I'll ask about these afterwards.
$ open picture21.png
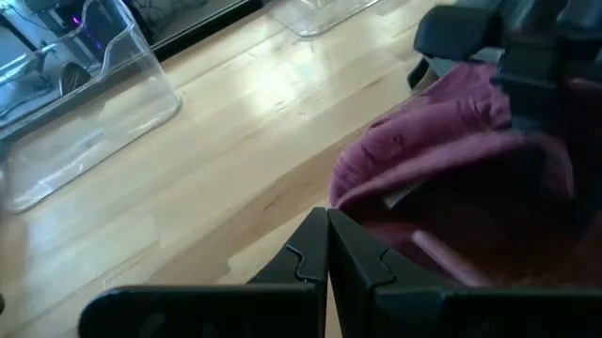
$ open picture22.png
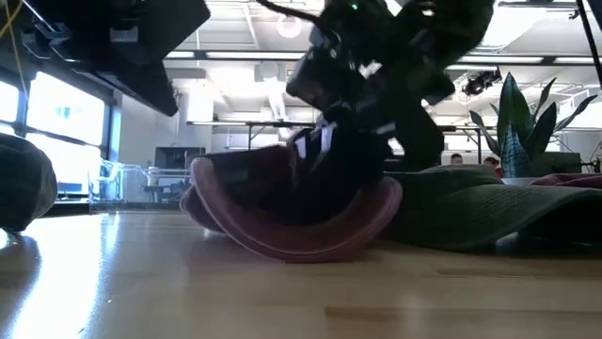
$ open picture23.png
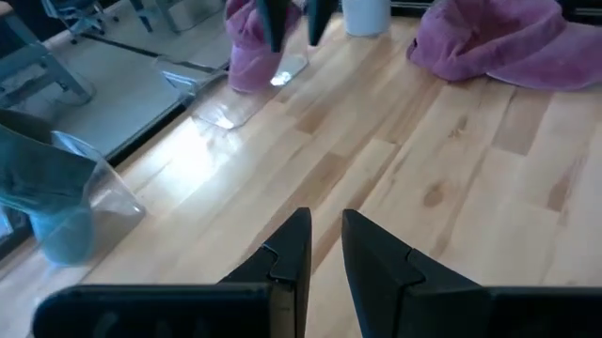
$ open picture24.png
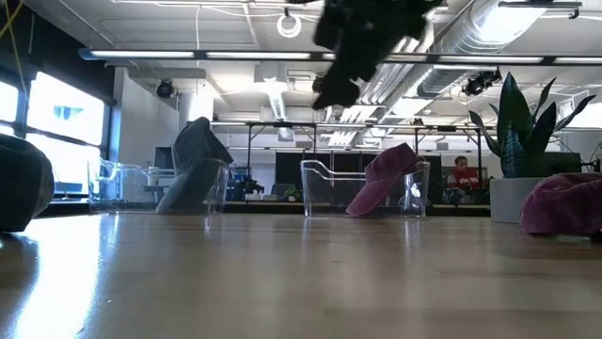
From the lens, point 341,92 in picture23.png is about 20.0 inches away.
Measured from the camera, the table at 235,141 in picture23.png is 19.3 inches away.
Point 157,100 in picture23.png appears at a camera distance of 98.2 inches.
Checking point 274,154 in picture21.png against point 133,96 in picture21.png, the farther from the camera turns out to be point 133,96 in picture21.png.
